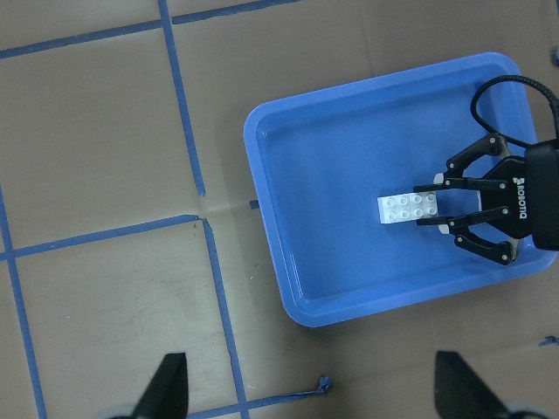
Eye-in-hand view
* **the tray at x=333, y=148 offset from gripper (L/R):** 5 centimetres right.
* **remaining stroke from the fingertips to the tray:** 35 centimetres.
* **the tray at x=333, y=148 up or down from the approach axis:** Up.
